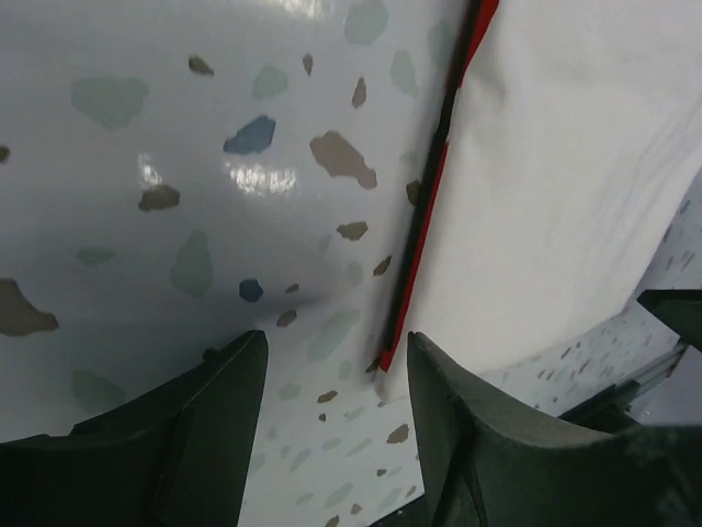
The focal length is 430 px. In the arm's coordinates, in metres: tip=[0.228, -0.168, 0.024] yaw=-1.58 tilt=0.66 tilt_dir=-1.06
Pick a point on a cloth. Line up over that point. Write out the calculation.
Cloth: pixel (574, 158)
Spot straight below the gripper: (310, 313)
Error right in the picture: about 0.124 m
Error up in the picture: about 0.044 m
Picture right, in the arm's axes = (cos(yaw), sin(yaw)) = (cos(-1.58), sin(-1.58)) = (-0.009, -1.000)
Picture up, in the arm's axes = (-sin(yaw), cos(yaw)) = (1.000, -0.009)
Move = error right * picture right + error up * picture up = 0.124 * (-0.009, -1.000) + 0.044 * (1.000, -0.009) = (0.043, -0.124) m
New position = tip + move = (0.228, -0.168) + (0.043, -0.124) = (0.271, -0.292) m
Distance to move = sqrt(0.043^2 + (-0.124)^2) = 0.131 m
Already lined up (within 0.02 m)? 0.131 >= 0.02, so no
